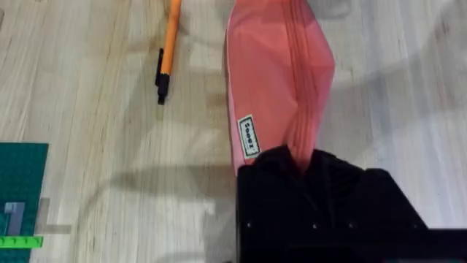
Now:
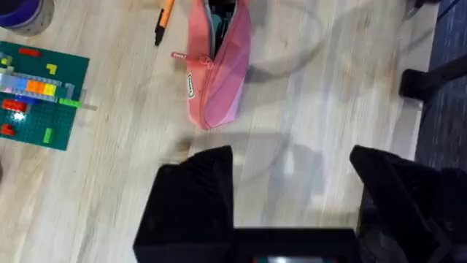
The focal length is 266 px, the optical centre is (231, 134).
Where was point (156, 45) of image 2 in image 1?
[160, 104]
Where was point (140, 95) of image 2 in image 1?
[146, 189]
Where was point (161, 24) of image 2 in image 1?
[163, 71]
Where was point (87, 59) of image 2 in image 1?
[45, 145]
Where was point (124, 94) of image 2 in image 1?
[118, 193]
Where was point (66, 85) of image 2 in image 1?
[7, 208]
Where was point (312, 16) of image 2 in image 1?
[375, 30]
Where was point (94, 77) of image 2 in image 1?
[60, 173]
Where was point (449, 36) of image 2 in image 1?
hidden
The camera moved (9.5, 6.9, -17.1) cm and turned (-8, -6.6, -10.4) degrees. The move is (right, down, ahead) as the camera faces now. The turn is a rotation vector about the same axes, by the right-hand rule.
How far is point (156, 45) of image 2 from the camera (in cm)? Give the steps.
Match in image 1: (160, 104)
Lens distortion: small
Without the rotation = (160, 104) rotated by (8, 6.6, 10.4) degrees = (200, 57)
Shift in x = 200 − 156 = 44 px
Pixels from centre = 200 − 231 = -31 px
Depth = (focal length × move right − pixels from centre × move ahead) ÷ shift = (266 × 9.5 − (-31) × (-17.1)) ÷ 44 = (2527 − 530.1) ÷ 44 = 1996.9 ÷ 44 = 45.4 cm
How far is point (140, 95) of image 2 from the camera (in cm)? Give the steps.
Match in image 1: (146, 189)
Lens distortion: small
Without the rotation = (146, 189) rotated by (8, 6.6, 10.4) degrees = (175, 137)
Shift in y = 137 − 95 = 42 px
Pixels from centre = 137 − 134 = 3 px
Depth = (focal length × move down − pixels from centre × move ahead) ÷ shift = (266 × 6.9 − 3 × (-17.1)) ÷ 42 = (1835.4 − (-51.3)) ÷ 42 = 1886.7 ÷ 42 = 44.9 cm
